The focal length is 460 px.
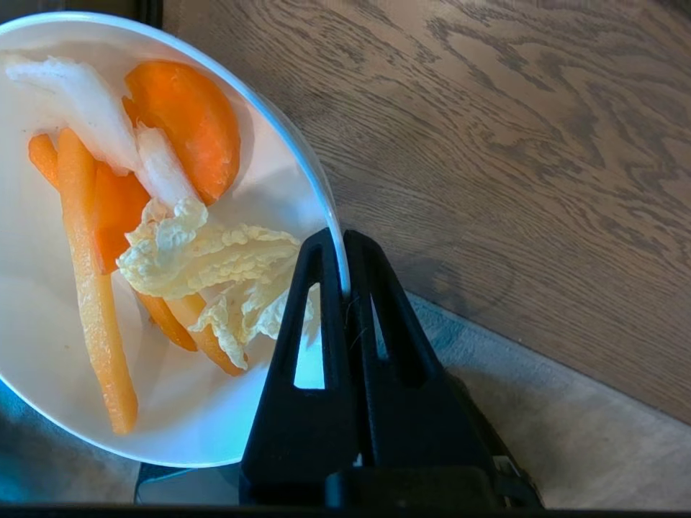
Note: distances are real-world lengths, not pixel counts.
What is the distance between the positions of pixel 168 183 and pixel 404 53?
0.471m

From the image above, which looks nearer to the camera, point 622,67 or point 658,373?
point 622,67

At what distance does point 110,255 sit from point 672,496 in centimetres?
109.7

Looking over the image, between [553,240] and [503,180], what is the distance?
11.4cm

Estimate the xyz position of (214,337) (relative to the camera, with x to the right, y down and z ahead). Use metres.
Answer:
(-0.034, 0.020, 0.116)

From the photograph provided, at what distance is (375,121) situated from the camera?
54.9 centimetres

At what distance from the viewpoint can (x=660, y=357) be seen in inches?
28.52

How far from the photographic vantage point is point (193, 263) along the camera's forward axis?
0.105 metres

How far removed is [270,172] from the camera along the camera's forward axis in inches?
4.79

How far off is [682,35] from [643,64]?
0.130 ft

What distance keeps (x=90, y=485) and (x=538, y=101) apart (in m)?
1.088

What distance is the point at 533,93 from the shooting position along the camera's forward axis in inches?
21.00

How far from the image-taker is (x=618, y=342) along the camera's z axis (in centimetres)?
71.2

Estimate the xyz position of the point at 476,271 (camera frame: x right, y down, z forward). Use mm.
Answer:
(179, 17, 655)

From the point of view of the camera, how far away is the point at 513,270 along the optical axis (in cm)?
65.3

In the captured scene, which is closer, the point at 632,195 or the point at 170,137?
the point at 170,137

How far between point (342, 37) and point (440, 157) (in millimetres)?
181

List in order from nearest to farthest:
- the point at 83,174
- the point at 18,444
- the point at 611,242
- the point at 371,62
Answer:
1. the point at 83,174
2. the point at 371,62
3. the point at 611,242
4. the point at 18,444

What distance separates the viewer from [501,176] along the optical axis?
58.6 centimetres

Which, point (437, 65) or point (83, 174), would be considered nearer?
point (83, 174)

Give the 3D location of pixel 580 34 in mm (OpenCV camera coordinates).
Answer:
(243, -235, 502)

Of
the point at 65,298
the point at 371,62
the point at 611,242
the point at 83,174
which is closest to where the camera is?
the point at 83,174

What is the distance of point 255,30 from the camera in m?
0.500
